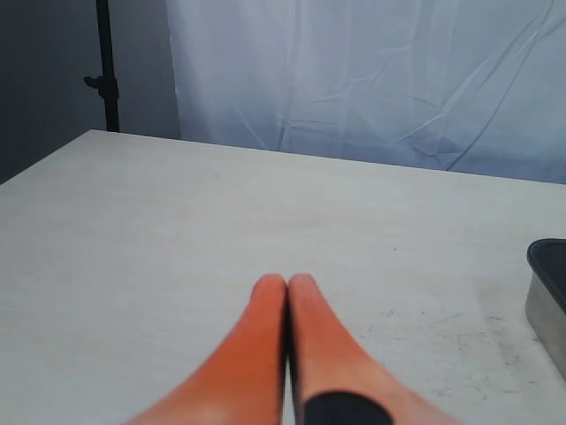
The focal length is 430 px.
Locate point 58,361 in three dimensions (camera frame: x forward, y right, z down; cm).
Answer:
(33.2, -16.8, 12.7)

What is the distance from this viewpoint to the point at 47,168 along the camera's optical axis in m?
0.608

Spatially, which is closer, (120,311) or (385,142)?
(120,311)

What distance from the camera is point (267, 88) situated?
2.405 feet

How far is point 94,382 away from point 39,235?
21.9 centimetres

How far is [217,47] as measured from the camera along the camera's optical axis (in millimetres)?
716

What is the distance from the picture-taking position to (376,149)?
2.446 ft

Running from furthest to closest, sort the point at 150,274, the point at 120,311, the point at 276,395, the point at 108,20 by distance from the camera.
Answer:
1. the point at 108,20
2. the point at 150,274
3. the point at 120,311
4. the point at 276,395

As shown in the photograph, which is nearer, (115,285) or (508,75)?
(115,285)

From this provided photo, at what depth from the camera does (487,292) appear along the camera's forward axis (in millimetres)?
427

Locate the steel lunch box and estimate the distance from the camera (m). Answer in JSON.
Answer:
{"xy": [547, 313], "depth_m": 0.356}

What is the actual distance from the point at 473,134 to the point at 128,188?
533 mm

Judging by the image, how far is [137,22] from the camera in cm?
72.3

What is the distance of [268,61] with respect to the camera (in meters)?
0.711

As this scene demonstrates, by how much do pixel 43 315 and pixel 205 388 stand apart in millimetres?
366

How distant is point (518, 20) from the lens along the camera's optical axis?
2.032 ft

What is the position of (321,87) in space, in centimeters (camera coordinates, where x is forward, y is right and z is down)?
(71.4, 6.5, -17.2)

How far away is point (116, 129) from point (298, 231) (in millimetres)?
453
